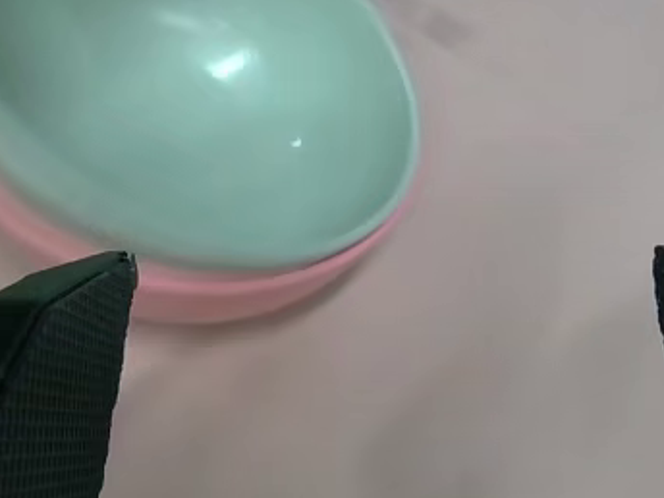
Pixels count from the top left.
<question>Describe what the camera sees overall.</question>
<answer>A glossy mint-green bowl sits inside or on top of a pink one on a pale, plain surface. Parts of a dark gripper with a textured finger show at the edges of the view.</answer>
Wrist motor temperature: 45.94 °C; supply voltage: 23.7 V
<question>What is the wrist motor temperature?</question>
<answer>45.94 °C</answer>
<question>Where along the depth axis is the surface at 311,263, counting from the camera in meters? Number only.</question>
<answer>0.203</answer>
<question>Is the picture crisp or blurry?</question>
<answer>Rather blurry</answer>
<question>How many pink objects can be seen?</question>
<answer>There is one pink object.</answer>
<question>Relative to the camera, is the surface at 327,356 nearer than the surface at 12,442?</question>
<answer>No</answer>
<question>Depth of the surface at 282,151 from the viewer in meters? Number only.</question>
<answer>0.262</answer>
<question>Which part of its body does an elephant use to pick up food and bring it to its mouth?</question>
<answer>An elephant uses its trunk.</answer>
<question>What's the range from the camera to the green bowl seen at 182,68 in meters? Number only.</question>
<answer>0.262</answer>
